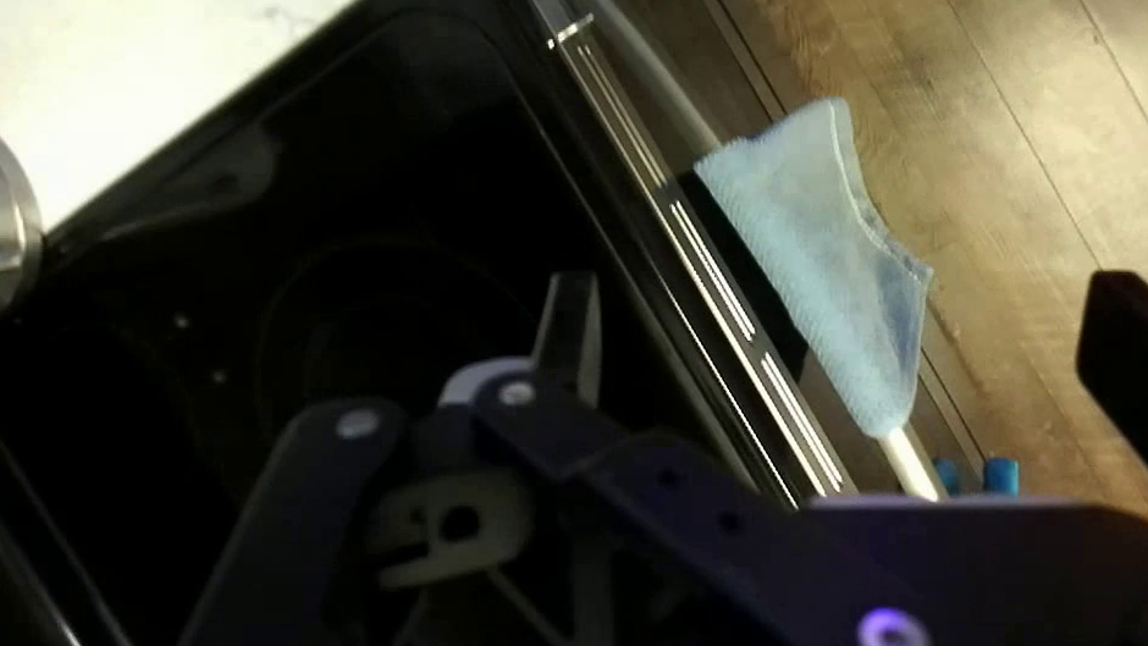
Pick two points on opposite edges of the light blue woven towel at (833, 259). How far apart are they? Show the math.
Real size: about 21.0 cm
Edge pixels: (767, 129), (910, 410)
Apparent size = sqrt((910 - 767)^2 + (410 - 129)^2) = 315 px
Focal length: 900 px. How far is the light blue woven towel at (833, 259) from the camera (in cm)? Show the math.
Depth = focal length * real size / apparent size = 900 * 21.0 / 315 = 60.0 cm
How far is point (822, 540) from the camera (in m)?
0.080
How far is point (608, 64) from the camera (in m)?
0.604
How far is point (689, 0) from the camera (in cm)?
102.8
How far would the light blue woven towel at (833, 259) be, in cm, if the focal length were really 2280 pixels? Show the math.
Depth = focal length * real size / apparent size = 2280 * 21.0 / 315 = 152.0 cm
